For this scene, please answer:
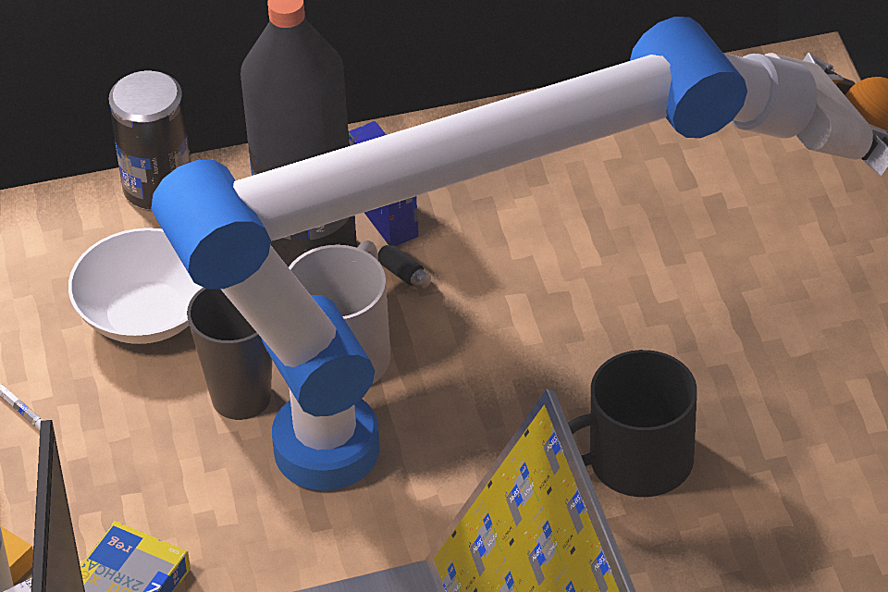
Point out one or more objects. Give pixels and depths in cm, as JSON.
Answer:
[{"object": "cup", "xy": [229, 356], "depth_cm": 260.7}, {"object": "plug", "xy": [403, 266], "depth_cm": 277.2}]

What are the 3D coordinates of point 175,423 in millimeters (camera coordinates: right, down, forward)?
(-233, 110, 2682)

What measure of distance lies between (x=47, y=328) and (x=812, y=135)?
70.3cm

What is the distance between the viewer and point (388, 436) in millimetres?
2664

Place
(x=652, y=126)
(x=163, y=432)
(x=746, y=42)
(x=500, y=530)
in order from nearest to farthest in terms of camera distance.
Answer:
(x=500, y=530)
(x=163, y=432)
(x=652, y=126)
(x=746, y=42)

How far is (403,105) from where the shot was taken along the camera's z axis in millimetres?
3205

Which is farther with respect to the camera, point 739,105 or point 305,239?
point 305,239

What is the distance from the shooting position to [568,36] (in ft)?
10.46

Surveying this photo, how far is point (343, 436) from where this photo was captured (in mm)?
2606

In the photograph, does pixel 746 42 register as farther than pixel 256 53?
Yes

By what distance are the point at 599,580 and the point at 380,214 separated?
0.57 metres

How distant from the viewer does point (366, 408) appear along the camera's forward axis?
2640mm

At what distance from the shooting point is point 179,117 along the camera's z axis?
2793 millimetres

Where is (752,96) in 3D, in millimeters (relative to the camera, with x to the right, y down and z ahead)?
(255, -164, 2553)

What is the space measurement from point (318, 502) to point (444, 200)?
37.0 centimetres

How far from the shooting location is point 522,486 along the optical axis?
245.1 centimetres

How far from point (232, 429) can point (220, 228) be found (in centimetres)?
36.6

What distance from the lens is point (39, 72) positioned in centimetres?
305.4
